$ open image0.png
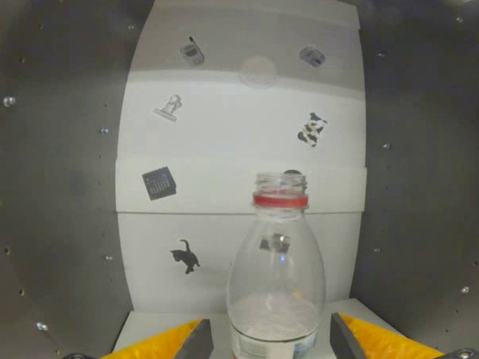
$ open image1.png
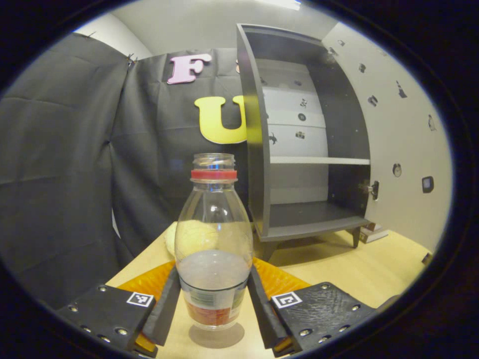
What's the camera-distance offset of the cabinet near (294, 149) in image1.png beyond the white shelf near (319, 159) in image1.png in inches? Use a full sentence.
Seen from the camera, the cabinet near (294, 149) in image1.png lies further off than the white shelf near (319, 159) in image1.png by about 11.5 inches.
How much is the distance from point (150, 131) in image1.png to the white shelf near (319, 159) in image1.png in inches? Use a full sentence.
The actual distance between point (150, 131) in image1.png and the white shelf near (319, 159) in image1.png is close to 34.1 inches.
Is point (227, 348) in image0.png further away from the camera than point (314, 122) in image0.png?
No
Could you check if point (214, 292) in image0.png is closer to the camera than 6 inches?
No
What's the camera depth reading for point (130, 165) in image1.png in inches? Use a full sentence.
In camera coordinates, point (130, 165) in image1.png has a depth of 30.2 inches.
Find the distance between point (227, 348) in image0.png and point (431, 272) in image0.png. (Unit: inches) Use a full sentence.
The actual distance between point (227, 348) in image0.png and point (431, 272) in image0.png is close to 10.8 inches.
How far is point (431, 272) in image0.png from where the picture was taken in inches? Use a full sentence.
Looking through the camera, point (431, 272) in image0.png is about 8.5 inches away.
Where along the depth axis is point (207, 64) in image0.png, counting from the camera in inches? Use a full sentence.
The estimated depth of point (207, 64) in image0.png from the camera is 13.9 inches.
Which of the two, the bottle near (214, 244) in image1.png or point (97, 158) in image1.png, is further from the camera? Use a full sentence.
When the bottle near (214, 244) in image1.png and point (97, 158) in image1.png are compared by camera distance, the farther is point (97, 158) in image1.png.
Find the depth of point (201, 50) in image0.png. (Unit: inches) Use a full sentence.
The distance from the camera to point (201, 50) in image0.png is 13.8 inches.
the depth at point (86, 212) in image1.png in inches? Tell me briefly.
Point (86, 212) in image1.png is at a depth of 20.9 inches.
